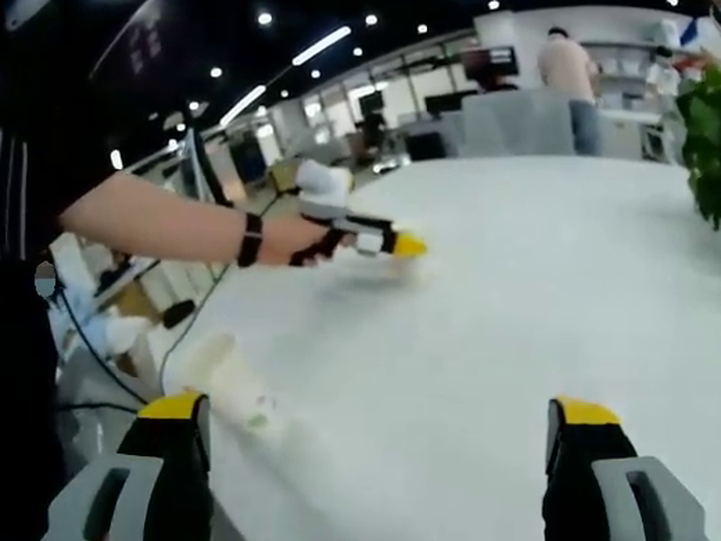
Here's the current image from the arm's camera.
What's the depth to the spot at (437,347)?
30.6 cm
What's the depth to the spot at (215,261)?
33.9 cm
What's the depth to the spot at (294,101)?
472.7 cm
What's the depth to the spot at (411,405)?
25.2 cm
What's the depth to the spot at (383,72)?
445.4 cm
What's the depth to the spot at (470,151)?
106.3 cm
